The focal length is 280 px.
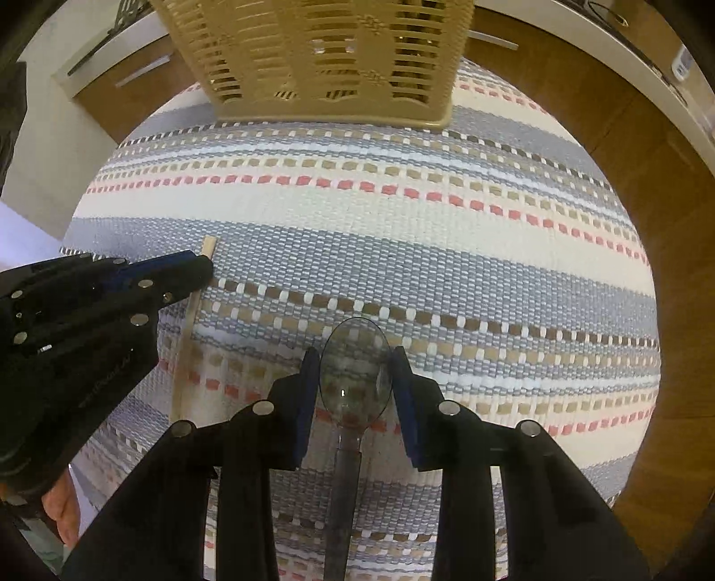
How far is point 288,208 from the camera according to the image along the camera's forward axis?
0.491 feet

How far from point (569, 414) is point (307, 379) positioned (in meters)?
0.150

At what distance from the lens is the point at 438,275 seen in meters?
0.136

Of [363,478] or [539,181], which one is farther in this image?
[539,181]

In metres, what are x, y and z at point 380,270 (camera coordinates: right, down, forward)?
(0.012, -0.010, 0.138)

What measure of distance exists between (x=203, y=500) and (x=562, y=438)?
17.7cm

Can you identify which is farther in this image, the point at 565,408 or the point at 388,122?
the point at 388,122

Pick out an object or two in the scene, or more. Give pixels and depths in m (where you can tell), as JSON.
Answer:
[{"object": "mat", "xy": [403, 232], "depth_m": 0.142}, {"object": "beige slotted plastic basket", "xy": [322, 58], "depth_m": 0.113}, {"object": "clear plastic spoon", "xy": [355, 380]}]

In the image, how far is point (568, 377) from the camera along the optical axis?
11.9 cm

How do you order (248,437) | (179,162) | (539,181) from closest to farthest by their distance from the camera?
(248,437) → (539,181) → (179,162)

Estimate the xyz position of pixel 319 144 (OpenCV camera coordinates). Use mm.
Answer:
(-24, -95, 159)

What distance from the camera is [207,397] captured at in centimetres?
12.7

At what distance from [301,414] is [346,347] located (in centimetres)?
5.0

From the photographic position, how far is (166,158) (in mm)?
171

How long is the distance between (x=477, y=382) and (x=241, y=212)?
0.534 feet

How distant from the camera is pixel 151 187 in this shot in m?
0.165

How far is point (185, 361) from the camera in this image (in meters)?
0.132

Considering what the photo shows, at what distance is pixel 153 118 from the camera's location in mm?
189
